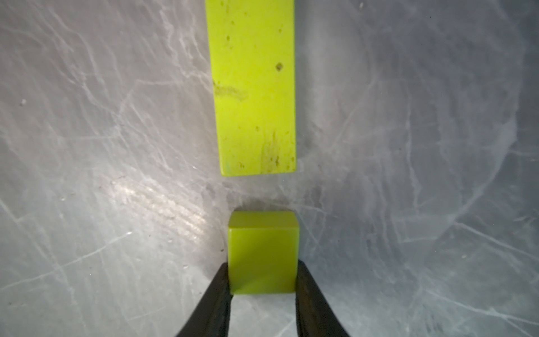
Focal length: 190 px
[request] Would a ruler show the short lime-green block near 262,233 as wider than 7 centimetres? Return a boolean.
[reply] False
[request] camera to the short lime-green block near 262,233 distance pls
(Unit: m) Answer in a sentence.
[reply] The distance from the camera to the short lime-green block near 262,233 is 0.079 metres.
